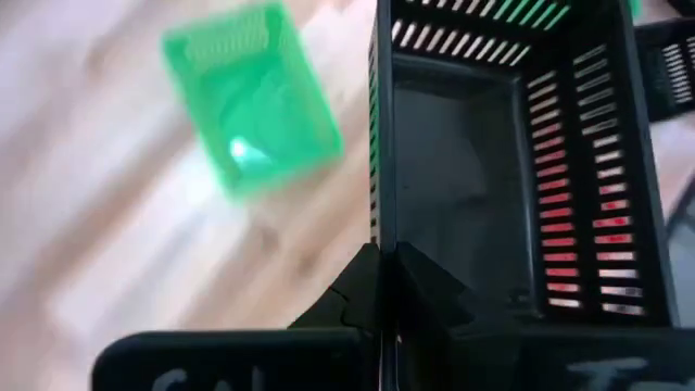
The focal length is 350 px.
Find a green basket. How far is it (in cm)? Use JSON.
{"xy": [258, 110], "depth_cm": 36.6}
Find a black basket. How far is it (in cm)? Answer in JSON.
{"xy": [665, 38], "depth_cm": 43.9}
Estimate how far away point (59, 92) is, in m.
0.340
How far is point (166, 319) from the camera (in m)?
0.340
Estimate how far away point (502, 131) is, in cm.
19.2
